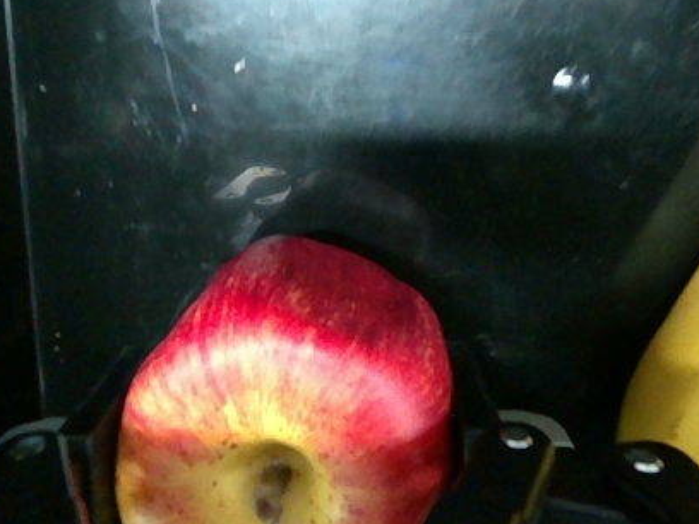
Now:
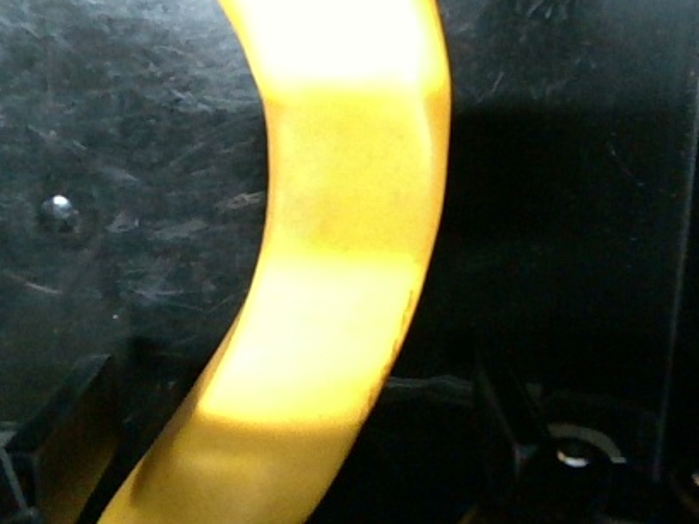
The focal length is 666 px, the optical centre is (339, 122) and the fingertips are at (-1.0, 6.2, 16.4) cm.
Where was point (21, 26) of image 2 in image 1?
out of view
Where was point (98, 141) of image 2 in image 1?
[616, 14]
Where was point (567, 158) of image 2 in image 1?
out of view
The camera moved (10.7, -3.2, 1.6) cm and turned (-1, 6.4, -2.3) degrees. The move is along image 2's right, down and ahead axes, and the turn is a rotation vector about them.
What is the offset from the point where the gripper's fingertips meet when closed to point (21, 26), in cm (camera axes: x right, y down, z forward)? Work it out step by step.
Same point in image 1: out of view, so can't triangulate
Estimated depth ≈ 15.0 cm
Right of the camera = (x − centre x) × depth ÷ focal length = (21 − 339) × 15.0 ÷ 666 = -7.2 cm
Down from the camera = (y − centre y) × depth ÷ focal length = (26 − 122) × 15.0 ÷ 666 = -2.2 cm
From the fingertips = (right, down, depth) − fingertips = (-7.2, -2.2, 15.0) − (-1.0, 6.2, 16.4) = (-6.2, -8.4, -1.4) cm
Between the fingers? no
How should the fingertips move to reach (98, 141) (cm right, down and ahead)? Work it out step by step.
Same point in image 1: (616, 14)
Lens distortion: small
Corrected for the turn = (616, 14) rotated by (1, -6.4, 2.3) degrees = (537, 16)
Disparity in x = 537 − 98 = 439 px
Pixels from centre = 537 − 339 = 198 px
Depth = (focal length × move right − pixels from centre × move ahead) ÷ disparity = (666 × 10.7 − 198 × 1.6) ÷ 439 = (7126.2 − 316.8) ÷ 439 = 6809.4 ÷ 439 = 15.5 cm
Right of the camera = (x − centre x) × depth ÷ focal length = (98 − 339) × 15.5 ÷ 666 = -5.6 cm
Down from the camera = (y − centre y) × depth ÷ focal length = (141 − 122) × 15.5 ÷ 666 = 0.4 cm
From the fingertips = (right, down, depth) − fingertips = (-5.6, 0.4, 15.5) − (-1.0, 6.2, 16.4) = (-4.6, -5.8, -0.9) cm
Between the fingers? no
